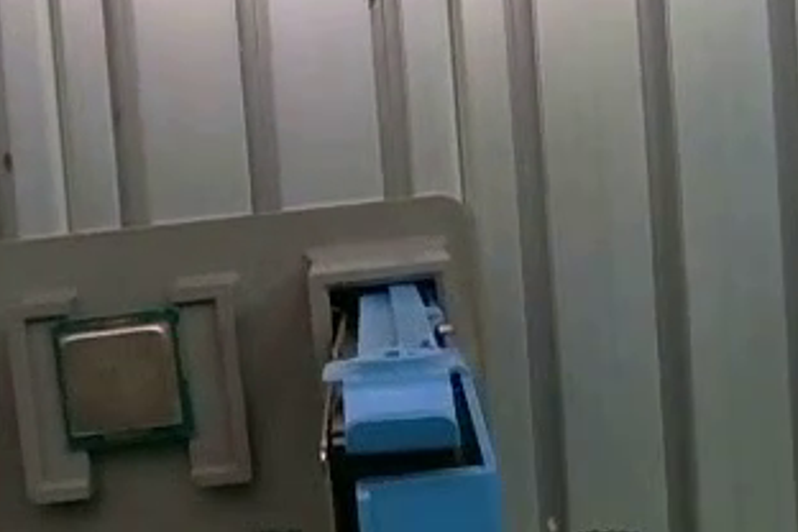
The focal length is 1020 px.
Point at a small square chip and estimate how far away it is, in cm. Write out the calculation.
Location: (124, 379)
Edge pixels: (115, 318), (130, 442)
Size in the image = √((130 - 115)² + (442 - 318)²) = 125 px
Actual size ≈ 3.6 cm
Distance from the camera = focal length × actual size / size in the image = 1020 × 3.6 / 125 = 29.4 cm
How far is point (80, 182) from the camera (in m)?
0.31
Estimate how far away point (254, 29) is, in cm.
30.9
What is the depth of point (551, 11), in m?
0.31
